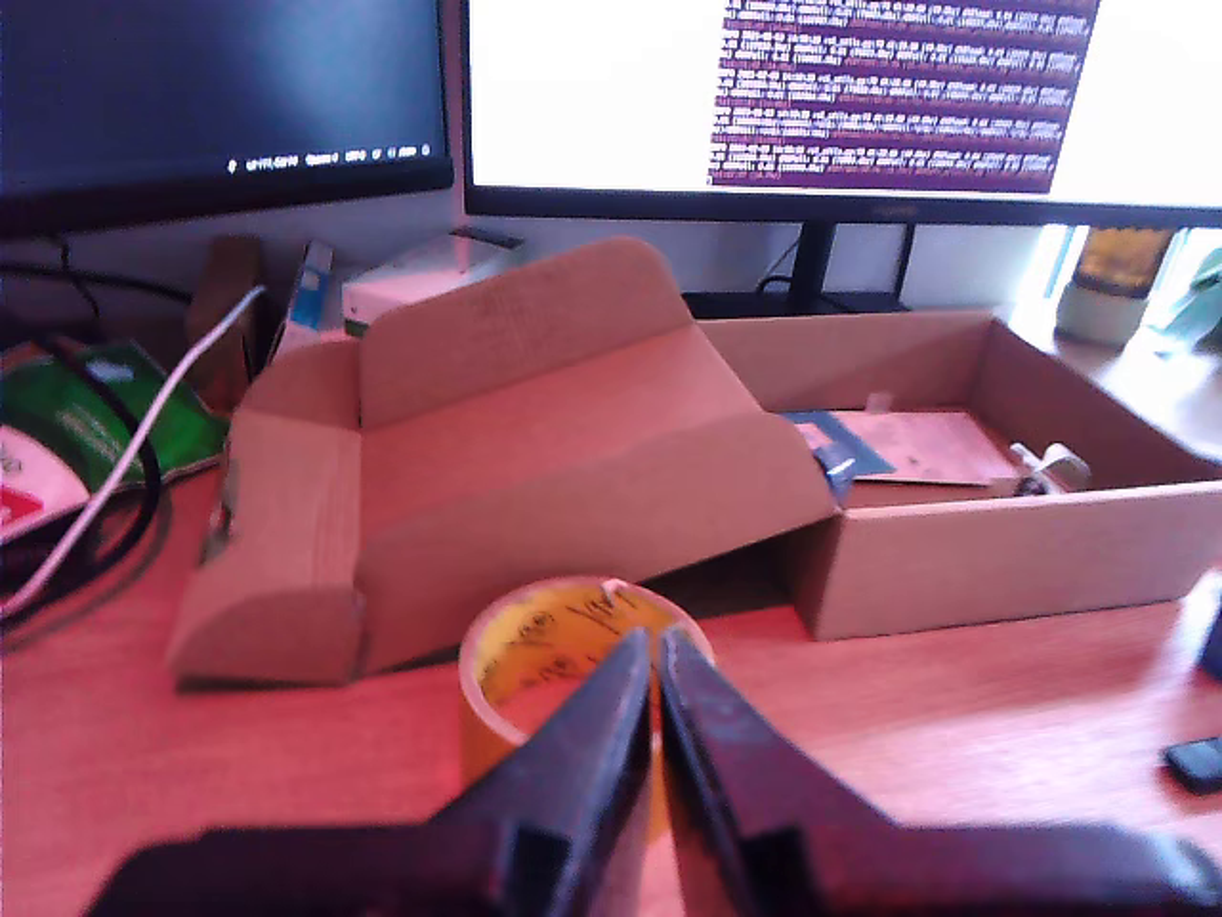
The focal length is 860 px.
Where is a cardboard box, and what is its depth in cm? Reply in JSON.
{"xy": [541, 421], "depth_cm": 44.3}
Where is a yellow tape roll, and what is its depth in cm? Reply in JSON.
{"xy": [537, 640], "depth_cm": 32.4}
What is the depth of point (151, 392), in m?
0.457
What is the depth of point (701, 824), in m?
0.092
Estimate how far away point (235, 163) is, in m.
0.407
